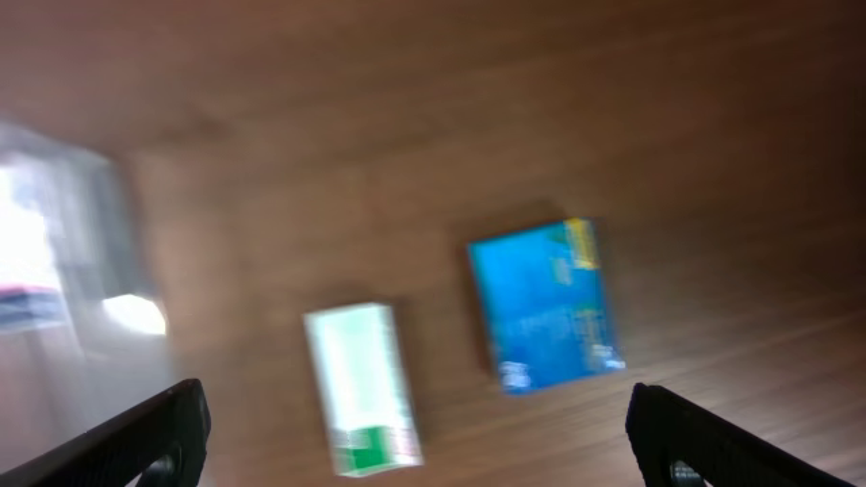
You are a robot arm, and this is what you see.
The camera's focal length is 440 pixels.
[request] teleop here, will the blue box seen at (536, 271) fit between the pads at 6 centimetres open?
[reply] no
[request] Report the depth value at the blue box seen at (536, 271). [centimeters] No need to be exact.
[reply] 30 centimetres
